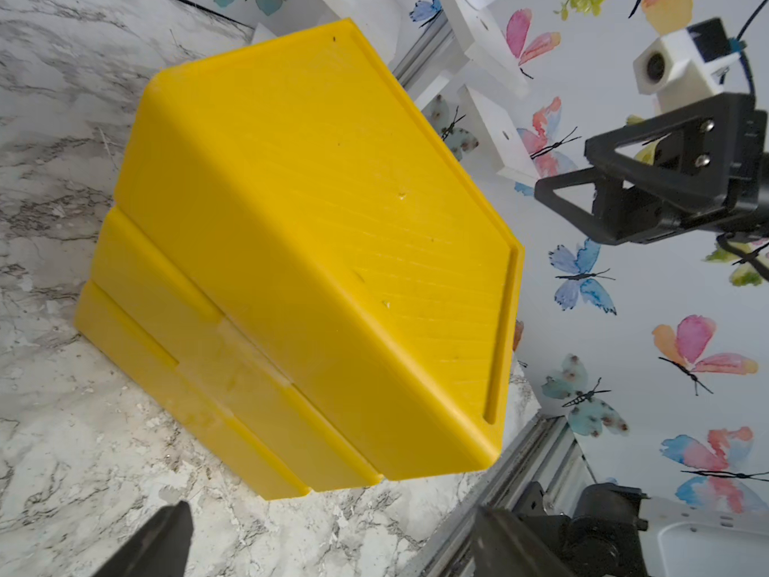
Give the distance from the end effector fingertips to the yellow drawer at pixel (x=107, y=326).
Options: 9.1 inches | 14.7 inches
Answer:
9.1 inches
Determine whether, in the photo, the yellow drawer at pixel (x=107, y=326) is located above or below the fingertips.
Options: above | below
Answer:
above
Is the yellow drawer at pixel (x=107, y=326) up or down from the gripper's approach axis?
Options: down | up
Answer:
down
